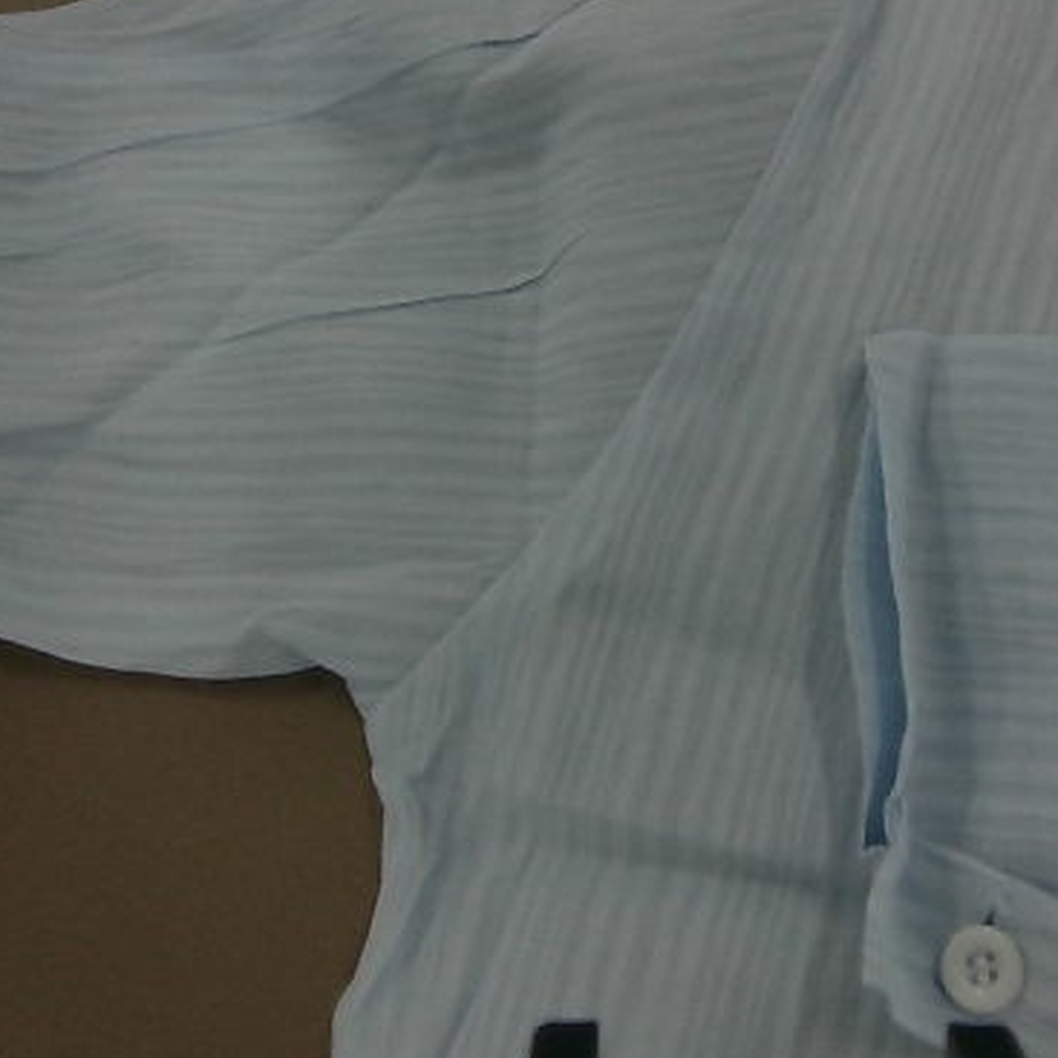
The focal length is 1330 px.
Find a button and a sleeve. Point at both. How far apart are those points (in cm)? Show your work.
Button: at (984, 970), depth ≈ 20.5 cm
Sleeve: at (99, 381), depth ≈ 28.5 cm
Difference across the image ≈ 19.2 cm
Depth difference = 28.5 - 20.5 = 8.0 cm
Total distance = √(difference across the image² + depth difference²) = √(19.2² + 8.0²) = 20.8 cm
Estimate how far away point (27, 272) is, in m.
0.300
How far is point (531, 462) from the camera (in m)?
0.255
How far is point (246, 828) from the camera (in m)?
0.243
